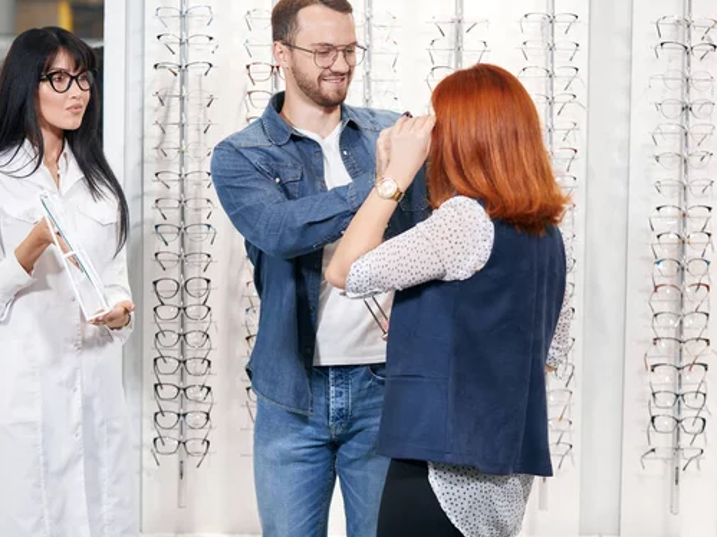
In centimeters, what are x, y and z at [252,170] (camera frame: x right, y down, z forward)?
(-26, -24, 273)

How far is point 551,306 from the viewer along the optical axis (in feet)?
7.70

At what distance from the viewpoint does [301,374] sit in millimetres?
2703

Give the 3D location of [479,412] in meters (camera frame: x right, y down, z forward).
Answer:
(0.24, 0.29, 2.23)

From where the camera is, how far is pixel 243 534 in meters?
4.67

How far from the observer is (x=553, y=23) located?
445 centimetres

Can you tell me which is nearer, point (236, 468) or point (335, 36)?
point (335, 36)

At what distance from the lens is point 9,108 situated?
3049 millimetres

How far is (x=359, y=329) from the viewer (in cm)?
273

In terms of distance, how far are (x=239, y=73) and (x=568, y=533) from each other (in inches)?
92.0

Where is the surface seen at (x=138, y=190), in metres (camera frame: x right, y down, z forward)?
(-0.89, -0.32, 4.55)

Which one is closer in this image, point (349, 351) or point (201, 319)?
point (349, 351)

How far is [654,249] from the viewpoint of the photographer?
179 inches

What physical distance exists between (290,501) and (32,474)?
0.75 meters

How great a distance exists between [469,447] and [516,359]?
0.65 ft

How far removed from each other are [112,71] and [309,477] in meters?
2.31

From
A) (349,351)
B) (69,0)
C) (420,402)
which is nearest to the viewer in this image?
(420,402)

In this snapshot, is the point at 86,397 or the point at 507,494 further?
the point at 86,397

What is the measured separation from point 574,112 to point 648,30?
1.44 ft

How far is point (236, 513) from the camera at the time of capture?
466cm

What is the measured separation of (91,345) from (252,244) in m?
0.59

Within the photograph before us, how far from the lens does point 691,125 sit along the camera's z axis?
14.8ft

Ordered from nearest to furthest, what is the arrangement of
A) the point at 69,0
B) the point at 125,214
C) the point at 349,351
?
the point at 349,351, the point at 125,214, the point at 69,0
